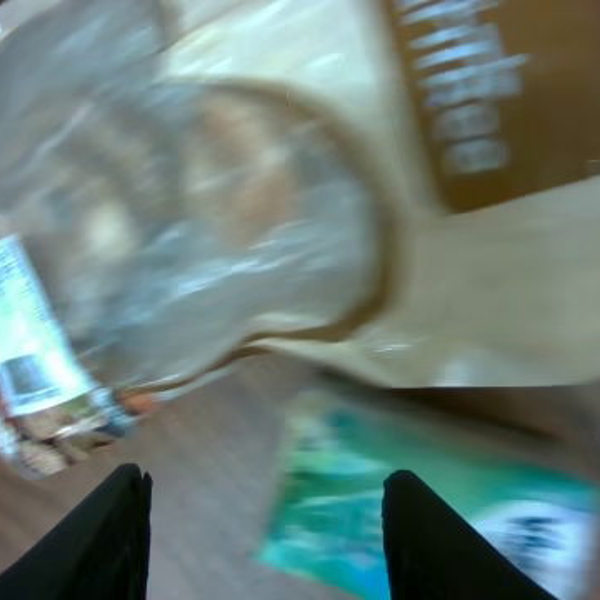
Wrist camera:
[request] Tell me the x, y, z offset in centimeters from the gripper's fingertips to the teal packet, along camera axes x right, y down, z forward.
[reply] (5.5, 1.1, 2.3)
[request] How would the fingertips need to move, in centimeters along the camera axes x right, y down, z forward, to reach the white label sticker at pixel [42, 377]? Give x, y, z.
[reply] (-6.9, -1.2, 6.2)
